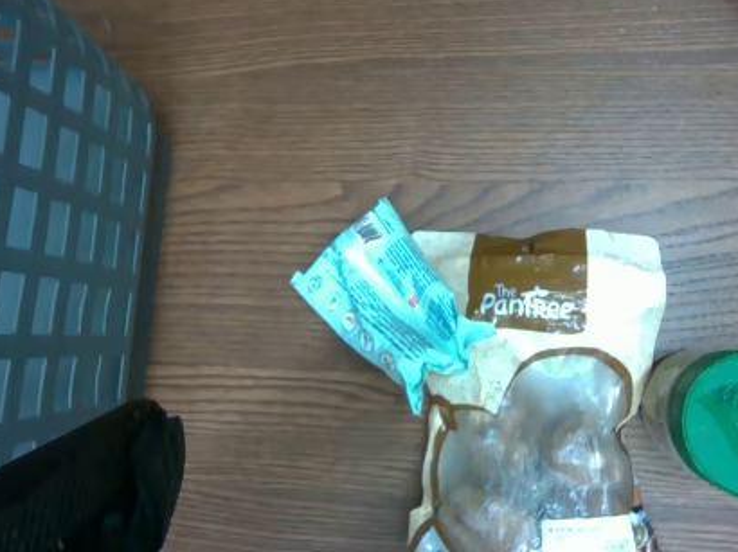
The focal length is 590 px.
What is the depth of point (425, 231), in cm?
37.8
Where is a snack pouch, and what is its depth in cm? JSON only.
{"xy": [528, 471], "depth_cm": 31.3}
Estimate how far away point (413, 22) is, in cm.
40.8
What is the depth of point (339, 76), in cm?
40.5
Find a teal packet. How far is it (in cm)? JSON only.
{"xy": [371, 288], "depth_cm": 33.4}
